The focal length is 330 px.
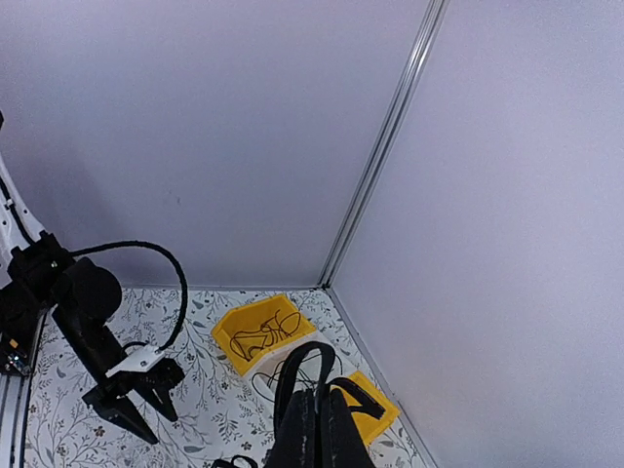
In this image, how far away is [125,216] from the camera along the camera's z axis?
25.79 inches

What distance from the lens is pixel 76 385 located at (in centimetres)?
43.9

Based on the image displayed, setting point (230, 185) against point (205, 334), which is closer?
point (205, 334)

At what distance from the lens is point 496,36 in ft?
1.593

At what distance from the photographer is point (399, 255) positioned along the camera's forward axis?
0.722 metres

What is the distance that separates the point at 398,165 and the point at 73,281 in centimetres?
67.2

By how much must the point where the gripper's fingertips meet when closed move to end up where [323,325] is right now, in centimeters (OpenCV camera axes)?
(2.3, 17.8, 70.7)

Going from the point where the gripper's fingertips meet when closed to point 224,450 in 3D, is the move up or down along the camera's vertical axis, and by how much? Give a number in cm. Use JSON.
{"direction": "down", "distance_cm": 31.0}

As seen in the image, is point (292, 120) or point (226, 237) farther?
point (226, 237)

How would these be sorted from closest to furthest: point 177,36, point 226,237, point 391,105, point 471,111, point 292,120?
point 177,36 < point 471,111 < point 292,120 < point 391,105 < point 226,237

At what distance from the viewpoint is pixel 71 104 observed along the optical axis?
0.483 meters

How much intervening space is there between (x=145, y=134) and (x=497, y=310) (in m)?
0.720

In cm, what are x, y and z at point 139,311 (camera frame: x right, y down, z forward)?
(-37.5, 17.2, 63.7)

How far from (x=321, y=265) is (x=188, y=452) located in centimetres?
62.1

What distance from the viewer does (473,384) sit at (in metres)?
0.508

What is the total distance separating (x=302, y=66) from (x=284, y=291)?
1.801 ft

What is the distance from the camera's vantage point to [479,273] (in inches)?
20.85

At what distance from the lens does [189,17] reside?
48.3 cm

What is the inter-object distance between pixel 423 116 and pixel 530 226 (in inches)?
13.55

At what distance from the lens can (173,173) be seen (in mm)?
645

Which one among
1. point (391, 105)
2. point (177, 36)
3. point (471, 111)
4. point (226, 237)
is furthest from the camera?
point (226, 237)

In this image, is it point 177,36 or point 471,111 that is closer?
point 177,36

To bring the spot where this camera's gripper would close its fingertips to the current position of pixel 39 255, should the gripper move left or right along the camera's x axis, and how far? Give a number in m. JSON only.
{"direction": "left", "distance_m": 0.330}

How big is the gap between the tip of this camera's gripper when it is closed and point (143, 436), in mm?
362

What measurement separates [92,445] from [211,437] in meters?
0.204

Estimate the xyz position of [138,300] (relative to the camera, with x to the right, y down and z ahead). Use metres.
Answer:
(-0.389, 0.154, 0.661)

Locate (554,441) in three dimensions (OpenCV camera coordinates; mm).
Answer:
(369, 320, 345)
